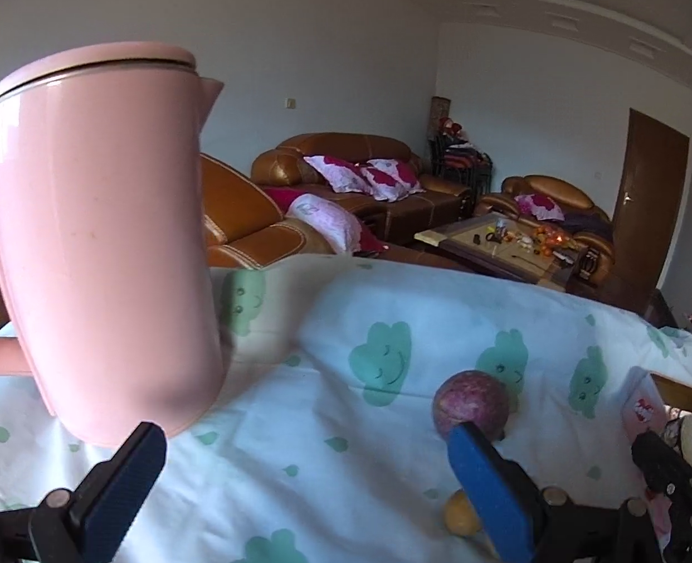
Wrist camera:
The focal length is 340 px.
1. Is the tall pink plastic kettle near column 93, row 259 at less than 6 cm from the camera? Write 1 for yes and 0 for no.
0
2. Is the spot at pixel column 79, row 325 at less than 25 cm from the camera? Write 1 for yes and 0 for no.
1
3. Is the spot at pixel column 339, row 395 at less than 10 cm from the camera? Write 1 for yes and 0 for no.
0
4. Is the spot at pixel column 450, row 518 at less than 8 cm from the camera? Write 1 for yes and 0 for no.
0
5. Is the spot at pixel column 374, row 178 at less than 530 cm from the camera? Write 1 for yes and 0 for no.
1
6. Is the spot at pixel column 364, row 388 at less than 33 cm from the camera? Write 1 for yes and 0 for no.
1
